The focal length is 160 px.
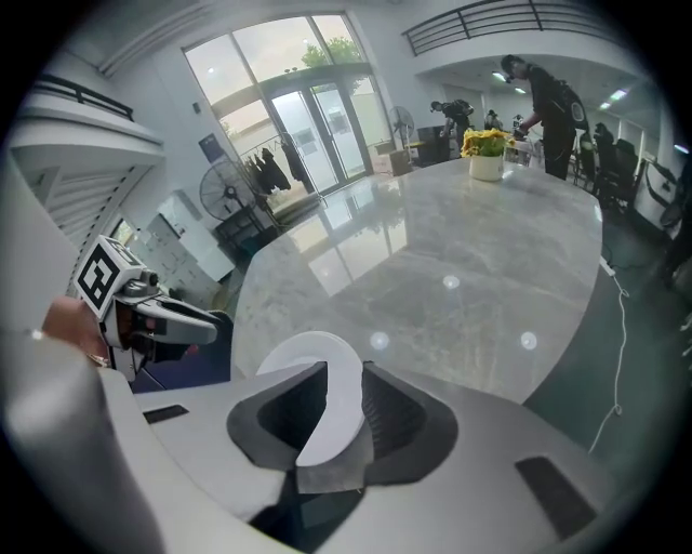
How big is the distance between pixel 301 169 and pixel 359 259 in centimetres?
345.9

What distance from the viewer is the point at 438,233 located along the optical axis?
0.942 ft

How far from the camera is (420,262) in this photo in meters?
0.255

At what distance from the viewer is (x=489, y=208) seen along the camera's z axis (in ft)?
0.941

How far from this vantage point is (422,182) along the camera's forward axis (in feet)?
1.604

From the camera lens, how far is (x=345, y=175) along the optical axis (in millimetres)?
3455

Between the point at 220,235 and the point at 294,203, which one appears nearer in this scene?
the point at 220,235

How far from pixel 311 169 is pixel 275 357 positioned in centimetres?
379.9

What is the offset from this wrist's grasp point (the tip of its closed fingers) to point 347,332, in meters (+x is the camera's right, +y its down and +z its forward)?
(0.008, 0.021, 0.110)

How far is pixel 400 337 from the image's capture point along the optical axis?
18.6 centimetres

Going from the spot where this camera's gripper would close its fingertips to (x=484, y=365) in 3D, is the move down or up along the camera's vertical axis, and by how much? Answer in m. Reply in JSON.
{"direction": "down", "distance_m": 0.038}

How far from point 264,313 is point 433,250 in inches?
13.53

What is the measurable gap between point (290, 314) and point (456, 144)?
17.263ft

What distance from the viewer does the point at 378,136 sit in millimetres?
3249

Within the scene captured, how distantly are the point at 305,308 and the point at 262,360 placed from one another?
4.44 inches

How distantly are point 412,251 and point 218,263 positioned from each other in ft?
9.858

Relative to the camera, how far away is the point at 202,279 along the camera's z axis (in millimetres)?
2238

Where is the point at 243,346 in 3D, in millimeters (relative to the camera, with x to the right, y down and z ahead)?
(-193, 127, 262)

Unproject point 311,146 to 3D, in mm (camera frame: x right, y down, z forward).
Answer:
(-722, -2744, 2766)

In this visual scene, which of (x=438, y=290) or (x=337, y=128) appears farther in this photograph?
(x=337, y=128)

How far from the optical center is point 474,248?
0.233 meters

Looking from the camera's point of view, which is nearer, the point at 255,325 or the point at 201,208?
the point at 255,325

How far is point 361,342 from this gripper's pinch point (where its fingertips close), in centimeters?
10.1

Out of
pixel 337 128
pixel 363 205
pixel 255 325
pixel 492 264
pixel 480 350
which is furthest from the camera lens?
pixel 337 128

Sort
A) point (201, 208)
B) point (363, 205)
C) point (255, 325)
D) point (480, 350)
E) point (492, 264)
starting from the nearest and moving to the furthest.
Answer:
point (480, 350)
point (492, 264)
point (255, 325)
point (363, 205)
point (201, 208)

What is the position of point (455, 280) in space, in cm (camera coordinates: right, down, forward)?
(15.8, 0.2, 20.9)

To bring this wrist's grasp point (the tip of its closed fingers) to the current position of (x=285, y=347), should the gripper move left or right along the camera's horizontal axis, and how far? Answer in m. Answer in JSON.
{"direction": "left", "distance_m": 0.074}
